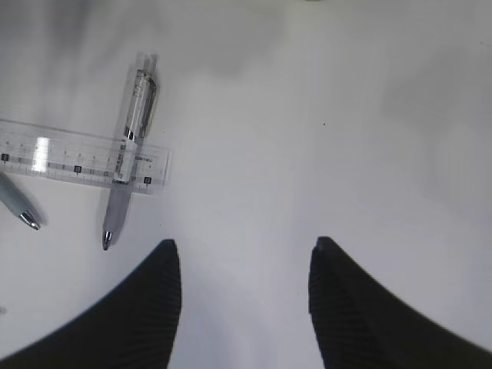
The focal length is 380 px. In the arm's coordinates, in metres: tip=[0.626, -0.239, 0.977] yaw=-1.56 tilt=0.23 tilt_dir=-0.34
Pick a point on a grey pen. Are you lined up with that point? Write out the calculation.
Grey pen: pixel (12, 197)
Going straight down, the gripper lands at: (221, 154)
Offset right in the image ~ -0.153 m
Offset up in the image ~ -0.027 m
Image right, in the arm's axes = (cos(yaw), sin(yaw)) = (cos(-1.56), sin(-1.56)) = (0.011, -1.000)
Image up, in the arm's axes = (-sin(yaw), cos(yaw)) = (1.000, 0.011)
Move = offset right * image right + offset up * image up = -0.153 * (0.011, -1.000) + (-0.027) * (1.000, 0.011) = (-0.029, 0.153) m
Goal = tip + move = (0.626, -0.239) + (-0.029, 0.153) = (0.597, -0.086) m
Length of the move = sqrt((-0.029)**2 + 0.153**2) = 0.156 m
Lined up (within 0.02 m)? 0.156 >= 0.02, so no
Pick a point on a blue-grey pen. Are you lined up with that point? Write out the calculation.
Blue-grey pen: pixel (142, 100)
Going straight down, the gripper lands at: (221, 154)
Offset right in the image ~ -0.058 m
Offset up in the image ~ 0.043 m
Image right, in the arm's axes = (cos(yaw), sin(yaw)) = (cos(-1.56), sin(-1.56)) = (0.011, -1.000)
Image up, in the arm's axes = (-sin(yaw), cos(yaw)) = (1.000, 0.011)
Move = offset right * image right + offset up * image up = -0.058 * (0.011, -1.000) + 0.043 * (1.000, 0.011) = (0.042, 0.058) m
Goal = tip + move = (0.626, -0.239) + (0.042, 0.058) = (0.668, -0.181) m
Length of the move = sqrt(0.042**2 + 0.058**2) = 0.072 m
Lined up (within 0.02 m)? 0.072 >= 0.02, so no
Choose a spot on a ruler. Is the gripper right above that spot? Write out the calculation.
Ruler: pixel (64, 155)
Going straight down, the gripper lands at: (221, 154)
Offset right in the image ~ -0.114 m
Offset up in the image ~ 0.003 m
Image right, in the arm's axes = (cos(yaw), sin(yaw)) = (cos(-1.56), sin(-1.56)) = (0.011, -1.000)
Image up, in the arm's axes = (-sin(yaw), cos(yaw)) = (1.000, 0.011)
Move = offset right * image right + offset up * image up = -0.114 * (0.011, -1.000) + 0.003 * (1.000, 0.011) = (0.002, 0.114) m
Goal = tip + move = (0.626, -0.239) + (0.002, 0.114) = (0.628, -0.125) m
Length of the move = sqrt(0.002**2 + 0.114**2) = 0.114 m
Lined up (within 0.02 m)? 0.114 >= 0.02, so no
